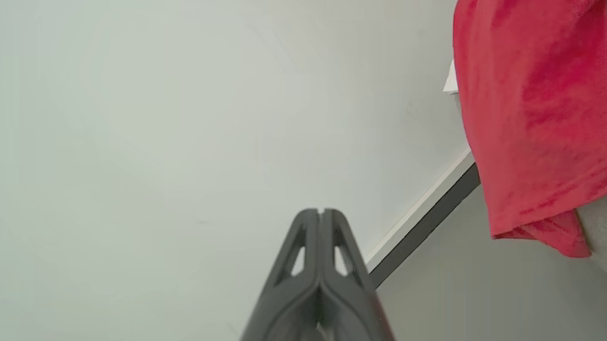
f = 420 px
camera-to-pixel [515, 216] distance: 288 mm.
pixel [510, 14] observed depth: 269 mm.
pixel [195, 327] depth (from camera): 855 mm.
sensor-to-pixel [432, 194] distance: 759 mm.
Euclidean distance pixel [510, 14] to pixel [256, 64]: 425 mm.
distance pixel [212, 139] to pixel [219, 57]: 129 mm.
